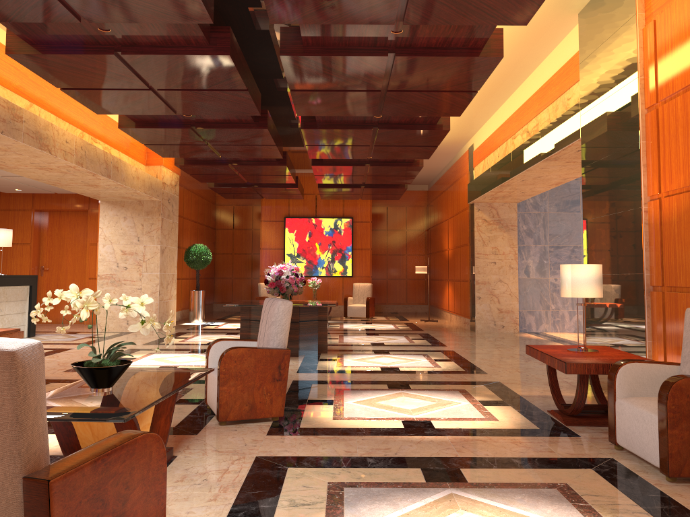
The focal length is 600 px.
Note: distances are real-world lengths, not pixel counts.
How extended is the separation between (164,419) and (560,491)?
2.37 meters

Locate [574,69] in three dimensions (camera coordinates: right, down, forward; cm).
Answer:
(275, -199, 715)

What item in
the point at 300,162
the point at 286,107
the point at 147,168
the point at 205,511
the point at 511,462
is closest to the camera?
the point at 205,511

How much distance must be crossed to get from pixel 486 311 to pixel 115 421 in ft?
34.7

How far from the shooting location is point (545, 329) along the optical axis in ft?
41.4

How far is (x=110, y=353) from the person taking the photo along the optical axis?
357 cm

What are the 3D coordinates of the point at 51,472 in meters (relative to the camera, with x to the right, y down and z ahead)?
(-0.87, 0.70, 1.76)

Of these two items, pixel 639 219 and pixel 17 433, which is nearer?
pixel 17 433

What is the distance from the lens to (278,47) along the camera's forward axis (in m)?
7.86

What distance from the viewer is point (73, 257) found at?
14238 mm

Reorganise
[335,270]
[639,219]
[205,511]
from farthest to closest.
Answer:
1. [335,270]
2. [639,219]
3. [205,511]

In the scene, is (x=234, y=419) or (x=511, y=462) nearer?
(x=511, y=462)

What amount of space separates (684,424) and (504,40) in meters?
5.54

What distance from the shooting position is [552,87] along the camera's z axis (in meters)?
7.89

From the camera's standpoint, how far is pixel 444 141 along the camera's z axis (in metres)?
13.3

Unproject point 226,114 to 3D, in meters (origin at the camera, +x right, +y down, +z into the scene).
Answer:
(-1.57, -1.58, 7.89)

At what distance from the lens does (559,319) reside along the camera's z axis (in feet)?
41.5

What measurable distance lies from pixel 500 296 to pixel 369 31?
8359 millimetres

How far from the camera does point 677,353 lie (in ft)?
16.0

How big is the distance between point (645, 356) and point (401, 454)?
269cm

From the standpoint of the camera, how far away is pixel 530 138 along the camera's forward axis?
8567 millimetres

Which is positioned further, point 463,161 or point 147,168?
point 463,161

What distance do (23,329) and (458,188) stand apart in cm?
960
